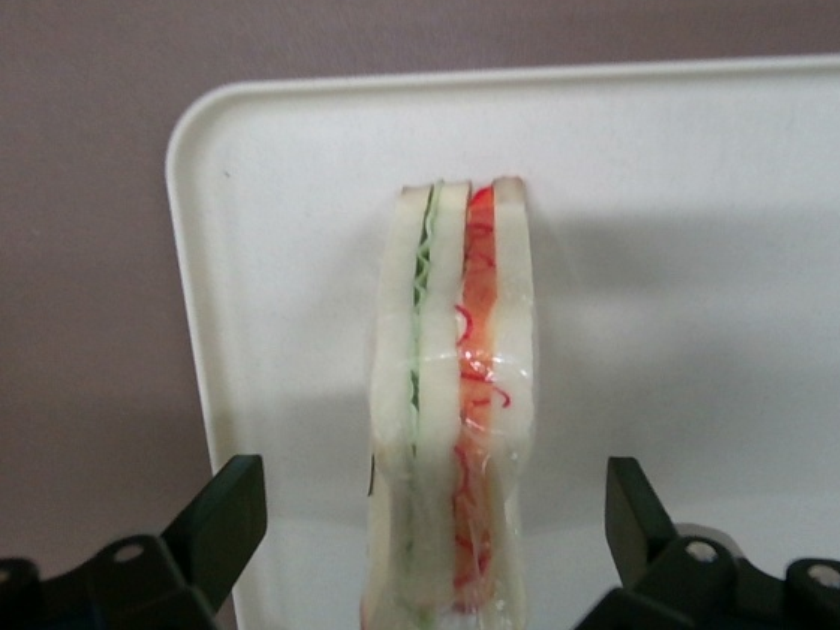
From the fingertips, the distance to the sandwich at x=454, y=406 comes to 21 millimetres.
